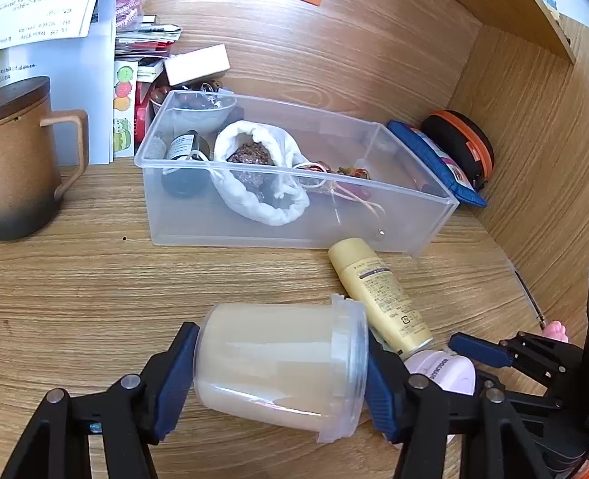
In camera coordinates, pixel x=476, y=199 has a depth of 37.0 centimeters.
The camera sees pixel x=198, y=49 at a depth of 29.5 centimeters.
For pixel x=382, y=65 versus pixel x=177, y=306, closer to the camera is pixel x=177, y=306.
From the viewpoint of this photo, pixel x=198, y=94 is 25.1 centimeters away.
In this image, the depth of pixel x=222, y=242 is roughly 20.3 centimeters.
